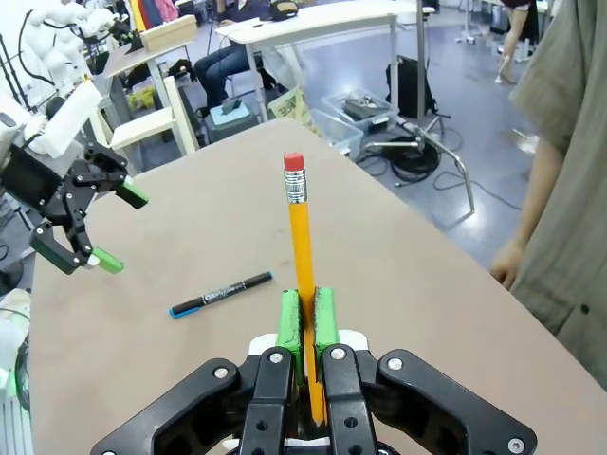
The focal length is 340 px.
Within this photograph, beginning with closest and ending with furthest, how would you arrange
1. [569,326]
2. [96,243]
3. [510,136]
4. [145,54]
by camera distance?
[569,326]
[96,243]
[145,54]
[510,136]

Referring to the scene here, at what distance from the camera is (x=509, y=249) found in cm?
53.2

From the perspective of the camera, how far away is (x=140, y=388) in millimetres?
322

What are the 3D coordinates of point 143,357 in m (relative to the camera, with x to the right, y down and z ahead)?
(-0.184, 0.141, 0.349)

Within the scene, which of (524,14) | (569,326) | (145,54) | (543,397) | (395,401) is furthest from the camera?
(524,14)

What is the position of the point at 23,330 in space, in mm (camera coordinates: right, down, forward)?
(-586, 199, 523)

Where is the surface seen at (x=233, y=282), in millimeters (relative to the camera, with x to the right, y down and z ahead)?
(-86, 59, 411)

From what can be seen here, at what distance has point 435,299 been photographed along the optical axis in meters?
0.353

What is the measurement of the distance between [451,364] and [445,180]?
1.667 m

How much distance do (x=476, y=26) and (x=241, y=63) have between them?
3.382m

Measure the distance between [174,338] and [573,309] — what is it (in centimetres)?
52.1

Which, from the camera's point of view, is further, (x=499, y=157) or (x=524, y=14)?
(x=524, y=14)

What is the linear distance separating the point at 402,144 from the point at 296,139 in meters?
1.403

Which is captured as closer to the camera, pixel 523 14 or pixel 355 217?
pixel 355 217

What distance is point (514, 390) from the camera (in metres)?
0.264

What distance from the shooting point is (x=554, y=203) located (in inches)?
15.33

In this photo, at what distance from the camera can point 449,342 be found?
0.315 m

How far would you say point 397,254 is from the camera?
0.405 meters

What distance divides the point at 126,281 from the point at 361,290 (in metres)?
0.320

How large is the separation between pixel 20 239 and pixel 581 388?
9.517ft

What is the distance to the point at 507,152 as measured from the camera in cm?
193.6

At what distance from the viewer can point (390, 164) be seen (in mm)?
1934

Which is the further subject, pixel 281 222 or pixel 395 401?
pixel 281 222
